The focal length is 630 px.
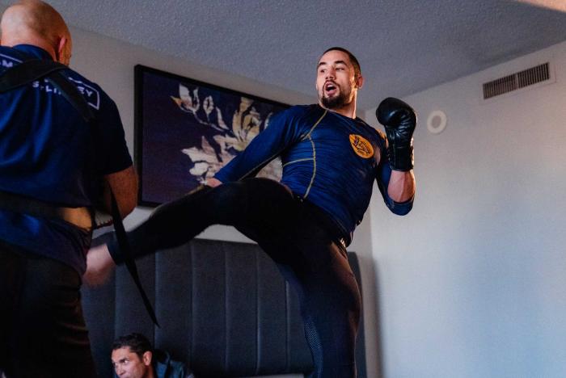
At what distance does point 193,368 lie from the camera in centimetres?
346

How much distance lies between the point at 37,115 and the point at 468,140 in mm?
3574

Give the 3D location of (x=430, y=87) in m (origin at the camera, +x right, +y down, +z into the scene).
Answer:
(1.09, -0.75, 4.66)

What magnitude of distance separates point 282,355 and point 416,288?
47.2 inches

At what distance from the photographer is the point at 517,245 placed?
400cm

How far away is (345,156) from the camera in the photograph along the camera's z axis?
2.18 m

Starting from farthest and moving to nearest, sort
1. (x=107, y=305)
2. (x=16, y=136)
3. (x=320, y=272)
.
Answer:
1. (x=107, y=305)
2. (x=320, y=272)
3. (x=16, y=136)

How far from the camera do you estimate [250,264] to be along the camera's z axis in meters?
3.89

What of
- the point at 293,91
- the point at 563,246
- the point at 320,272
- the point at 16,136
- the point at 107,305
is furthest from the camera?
the point at 293,91

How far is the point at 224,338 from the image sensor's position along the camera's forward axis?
362 centimetres

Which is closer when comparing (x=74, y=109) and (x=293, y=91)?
(x=74, y=109)

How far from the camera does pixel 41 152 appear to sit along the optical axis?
1.25 m

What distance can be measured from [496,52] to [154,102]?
7.22ft

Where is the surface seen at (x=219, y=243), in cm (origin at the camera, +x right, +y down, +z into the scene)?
(-38, 33, 379)

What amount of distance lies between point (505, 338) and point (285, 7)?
2.44 m

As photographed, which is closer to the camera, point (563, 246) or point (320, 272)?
point (320, 272)

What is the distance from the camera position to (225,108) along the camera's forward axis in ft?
13.6

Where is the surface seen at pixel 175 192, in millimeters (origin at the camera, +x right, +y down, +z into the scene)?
(-654, 22, 3824)

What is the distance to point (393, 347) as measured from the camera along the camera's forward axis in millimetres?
4641

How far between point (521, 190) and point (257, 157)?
2.44 meters

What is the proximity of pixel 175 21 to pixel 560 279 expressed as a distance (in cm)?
273

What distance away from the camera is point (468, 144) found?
4.36 metres
